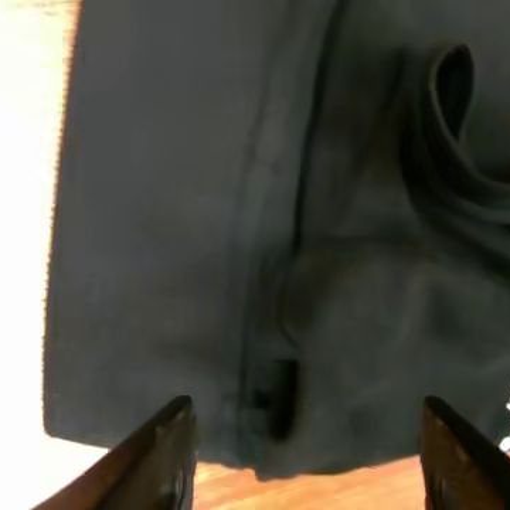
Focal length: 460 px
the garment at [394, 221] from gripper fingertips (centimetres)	9.3
